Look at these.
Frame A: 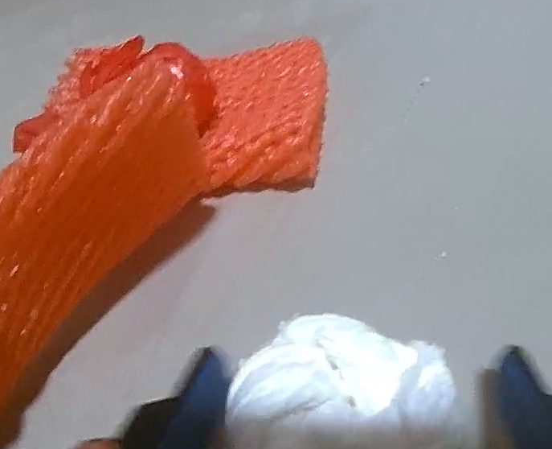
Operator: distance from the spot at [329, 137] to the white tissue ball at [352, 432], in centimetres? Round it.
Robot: 14 centimeters
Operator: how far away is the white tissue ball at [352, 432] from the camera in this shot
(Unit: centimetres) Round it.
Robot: 9 centimeters
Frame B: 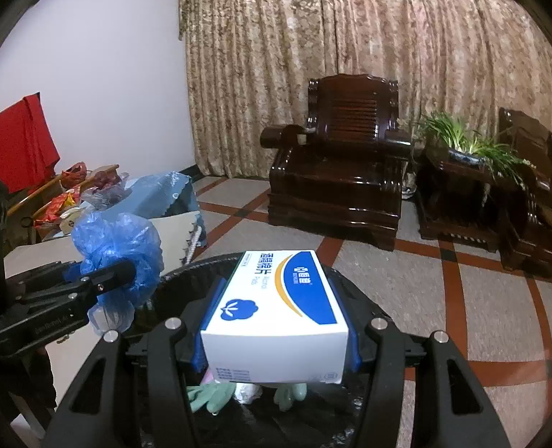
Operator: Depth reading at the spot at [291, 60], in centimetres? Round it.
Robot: 155 centimeters
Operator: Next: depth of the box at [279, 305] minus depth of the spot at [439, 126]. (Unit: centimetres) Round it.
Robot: -93 centimeters
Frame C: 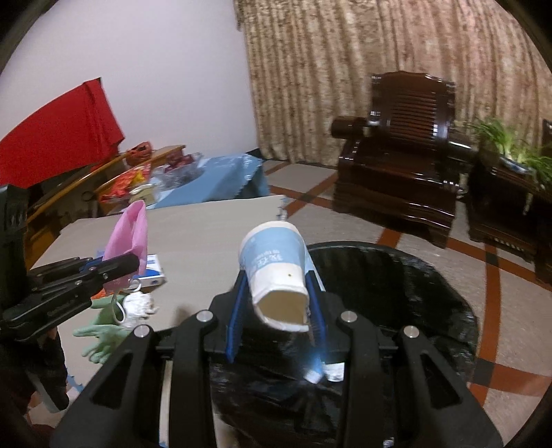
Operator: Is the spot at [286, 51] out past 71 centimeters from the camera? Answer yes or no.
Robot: Yes
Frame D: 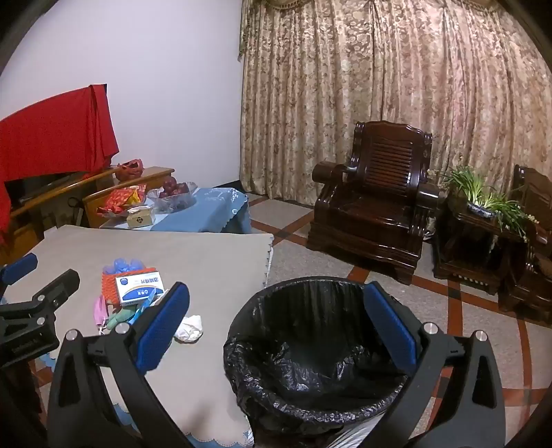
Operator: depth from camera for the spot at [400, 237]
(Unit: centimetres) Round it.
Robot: 111 centimeters
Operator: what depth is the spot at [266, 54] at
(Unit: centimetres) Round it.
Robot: 194 centimeters
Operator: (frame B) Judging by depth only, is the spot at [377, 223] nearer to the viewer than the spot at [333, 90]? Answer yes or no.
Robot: Yes
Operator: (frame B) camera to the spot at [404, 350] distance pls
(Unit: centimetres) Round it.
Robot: 6 centimeters
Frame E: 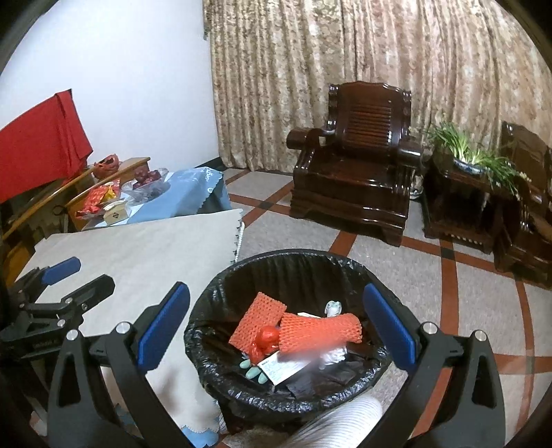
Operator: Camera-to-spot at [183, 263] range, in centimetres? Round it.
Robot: 49 centimeters
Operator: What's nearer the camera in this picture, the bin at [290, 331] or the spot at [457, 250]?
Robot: The bin at [290, 331]
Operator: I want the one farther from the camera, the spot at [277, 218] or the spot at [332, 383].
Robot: The spot at [277, 218]
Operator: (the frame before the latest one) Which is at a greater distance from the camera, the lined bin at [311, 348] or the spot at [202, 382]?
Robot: The lined bin at [311, 348]
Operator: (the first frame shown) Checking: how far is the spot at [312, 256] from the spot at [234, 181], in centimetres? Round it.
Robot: 5 centimeters
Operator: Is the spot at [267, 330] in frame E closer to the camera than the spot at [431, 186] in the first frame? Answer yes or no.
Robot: No
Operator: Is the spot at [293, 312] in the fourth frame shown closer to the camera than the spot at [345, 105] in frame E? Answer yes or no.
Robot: Yes
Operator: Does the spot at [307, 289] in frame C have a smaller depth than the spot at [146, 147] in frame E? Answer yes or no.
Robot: Yes
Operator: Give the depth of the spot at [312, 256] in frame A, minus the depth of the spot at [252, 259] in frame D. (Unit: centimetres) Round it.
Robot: -42 centimeters
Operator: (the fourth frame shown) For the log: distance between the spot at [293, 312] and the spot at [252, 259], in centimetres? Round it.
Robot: 21 centimeters
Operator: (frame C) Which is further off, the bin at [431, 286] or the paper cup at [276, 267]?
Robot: The bin
